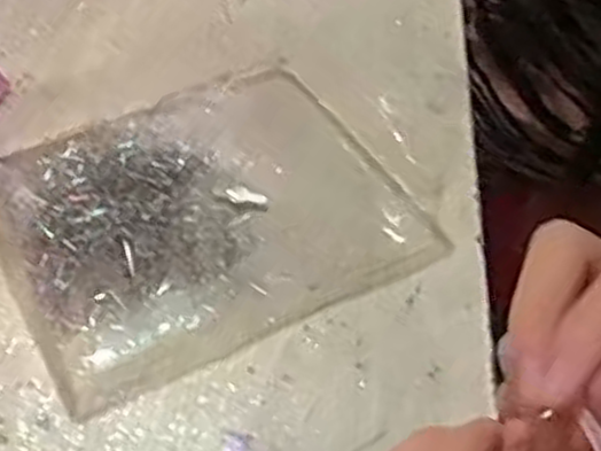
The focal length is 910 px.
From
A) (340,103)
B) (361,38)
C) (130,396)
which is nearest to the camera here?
(130,396)

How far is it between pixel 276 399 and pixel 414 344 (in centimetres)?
7.2

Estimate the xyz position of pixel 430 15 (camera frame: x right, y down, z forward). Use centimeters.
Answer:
(9.0, -14.6, 62.5)

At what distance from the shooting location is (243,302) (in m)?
0.447

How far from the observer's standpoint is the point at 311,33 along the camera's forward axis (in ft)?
1.948

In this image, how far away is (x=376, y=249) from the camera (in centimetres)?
47.5

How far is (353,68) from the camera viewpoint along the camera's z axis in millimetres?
573

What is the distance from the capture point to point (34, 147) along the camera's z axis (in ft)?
1.669

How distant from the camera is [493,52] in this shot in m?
0.888

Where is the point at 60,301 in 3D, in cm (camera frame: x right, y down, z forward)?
(-11.5, 3.6, 43.8)

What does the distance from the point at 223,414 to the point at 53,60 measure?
27.6 centimetres

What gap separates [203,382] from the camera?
1.373ft

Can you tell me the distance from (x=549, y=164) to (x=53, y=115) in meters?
0.550

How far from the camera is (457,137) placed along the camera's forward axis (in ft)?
1.739

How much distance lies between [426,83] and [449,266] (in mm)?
149

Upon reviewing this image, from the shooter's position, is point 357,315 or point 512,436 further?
point 357,315

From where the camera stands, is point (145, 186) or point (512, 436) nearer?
point (512, 436)

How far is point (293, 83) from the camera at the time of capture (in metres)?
0.558

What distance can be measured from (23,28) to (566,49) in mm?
505

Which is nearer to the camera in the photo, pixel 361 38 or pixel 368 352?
pixel 368 352

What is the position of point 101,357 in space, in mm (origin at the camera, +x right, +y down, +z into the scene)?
(-91, 60, 421)

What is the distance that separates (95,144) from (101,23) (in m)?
0.126

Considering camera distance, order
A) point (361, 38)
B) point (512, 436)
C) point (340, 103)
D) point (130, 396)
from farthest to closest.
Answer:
point (361, 38) → point (340, 103) → point (130, 396) → point (512, 436)
